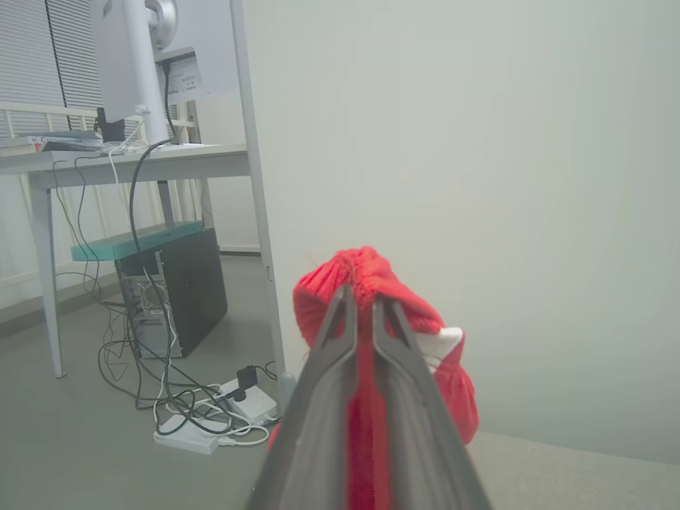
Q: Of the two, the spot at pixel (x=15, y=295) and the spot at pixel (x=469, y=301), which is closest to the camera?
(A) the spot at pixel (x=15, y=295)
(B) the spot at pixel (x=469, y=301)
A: B
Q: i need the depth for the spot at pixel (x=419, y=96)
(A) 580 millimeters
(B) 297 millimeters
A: A
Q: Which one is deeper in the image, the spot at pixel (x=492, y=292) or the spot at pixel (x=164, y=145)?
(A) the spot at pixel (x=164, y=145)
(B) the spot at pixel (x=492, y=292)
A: A
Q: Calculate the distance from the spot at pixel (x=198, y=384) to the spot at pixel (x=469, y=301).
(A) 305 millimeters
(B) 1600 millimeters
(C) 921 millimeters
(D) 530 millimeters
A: C
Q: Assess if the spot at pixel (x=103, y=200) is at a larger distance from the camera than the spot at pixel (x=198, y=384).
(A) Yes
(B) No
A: A
